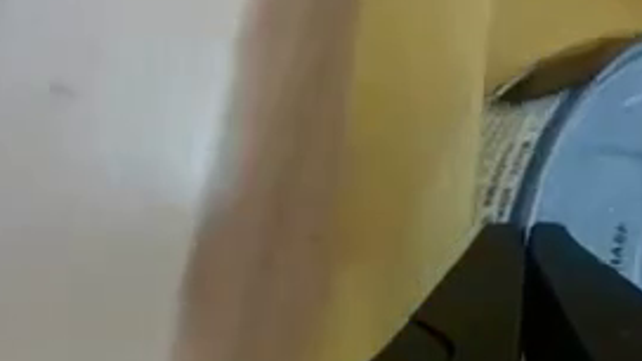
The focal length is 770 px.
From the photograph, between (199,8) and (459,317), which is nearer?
(459,317)

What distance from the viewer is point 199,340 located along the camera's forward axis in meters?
0.164

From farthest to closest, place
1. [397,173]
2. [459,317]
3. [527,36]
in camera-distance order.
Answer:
[527,36], [397,173], [459,317]

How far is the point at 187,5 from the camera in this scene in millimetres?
162

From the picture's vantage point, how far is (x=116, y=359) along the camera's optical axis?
0.159 meters

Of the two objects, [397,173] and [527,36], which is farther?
[527,36]

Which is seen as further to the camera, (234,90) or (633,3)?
(633,3)

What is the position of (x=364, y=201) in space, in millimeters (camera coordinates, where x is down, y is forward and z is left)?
(4, 161, -10)

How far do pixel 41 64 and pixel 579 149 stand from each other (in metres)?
0.101

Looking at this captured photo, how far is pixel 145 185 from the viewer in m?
0.160

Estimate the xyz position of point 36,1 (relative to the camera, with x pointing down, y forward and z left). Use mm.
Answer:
(-34, 153, 53)

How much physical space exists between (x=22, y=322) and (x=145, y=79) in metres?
0.050

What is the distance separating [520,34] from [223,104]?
0.075m

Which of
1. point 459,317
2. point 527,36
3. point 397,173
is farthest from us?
point 527,36

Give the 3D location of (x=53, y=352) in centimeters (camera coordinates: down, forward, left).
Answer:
(3.2, 15.6, 4.9)

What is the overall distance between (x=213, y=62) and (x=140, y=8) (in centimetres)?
1.8

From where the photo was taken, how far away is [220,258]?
165 millimetres

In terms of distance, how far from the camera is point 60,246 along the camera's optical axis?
0.155 metres

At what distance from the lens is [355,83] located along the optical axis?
17.2 cm

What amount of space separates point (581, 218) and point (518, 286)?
0.036 metres

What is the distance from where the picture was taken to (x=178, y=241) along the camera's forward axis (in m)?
0.162

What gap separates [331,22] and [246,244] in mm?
52

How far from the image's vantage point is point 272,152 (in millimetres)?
169
